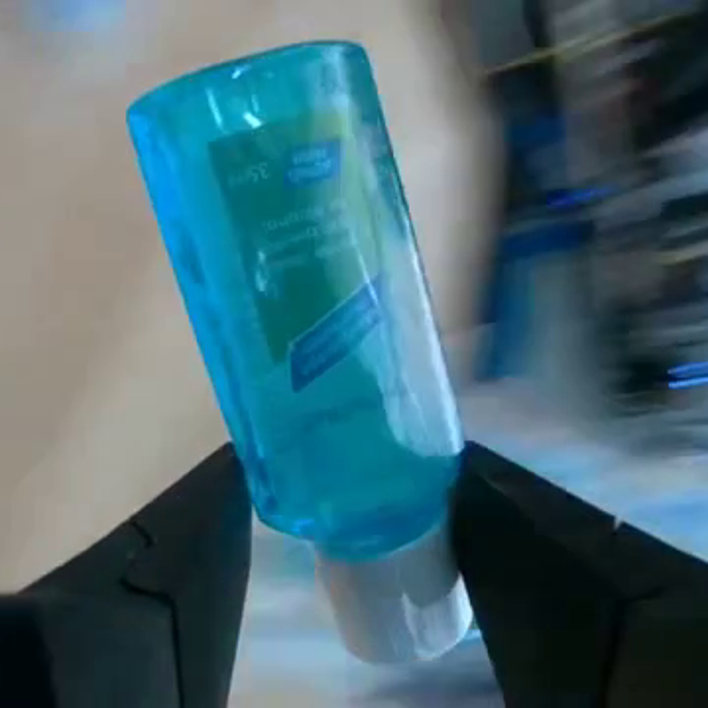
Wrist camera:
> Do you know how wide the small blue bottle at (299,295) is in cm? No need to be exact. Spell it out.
three centimetres
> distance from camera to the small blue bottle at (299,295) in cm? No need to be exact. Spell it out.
eight centimetres
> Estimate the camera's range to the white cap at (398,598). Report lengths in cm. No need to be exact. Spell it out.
nine centimetres
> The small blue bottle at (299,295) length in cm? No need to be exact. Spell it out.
nine centimetres
